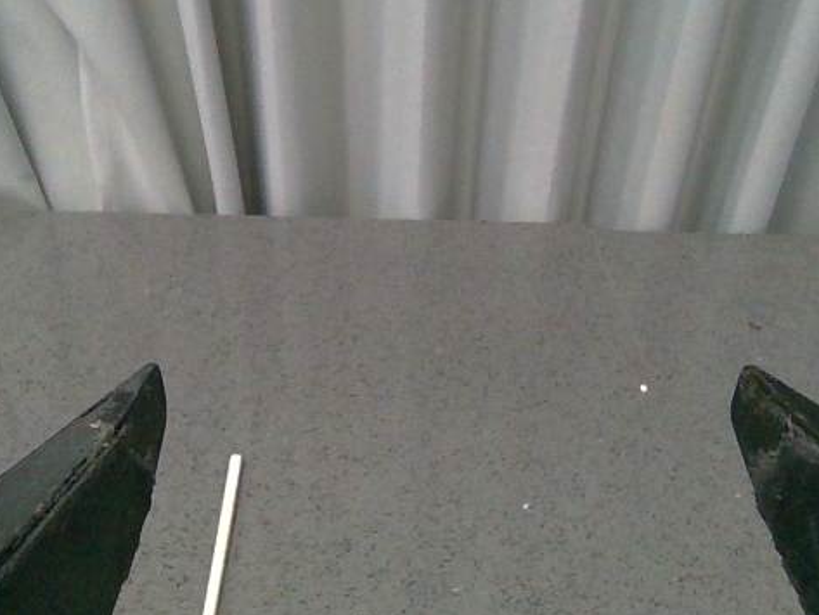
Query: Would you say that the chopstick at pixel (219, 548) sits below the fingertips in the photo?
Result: Yes.
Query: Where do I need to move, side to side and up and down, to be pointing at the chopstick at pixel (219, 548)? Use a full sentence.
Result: Pointing the fingers straight at the chopstick at pixel (219, 548) calls for a shift of 9.8 centimeters left and 27.8 centimeters down.
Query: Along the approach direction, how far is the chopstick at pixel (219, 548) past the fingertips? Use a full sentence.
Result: The remaining forward travel before the fingers are even with the chopstick at pixel (219, 548) is 16.7 centimeters.
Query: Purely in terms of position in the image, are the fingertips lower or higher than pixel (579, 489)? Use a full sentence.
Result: The fingertips are higher in the image.
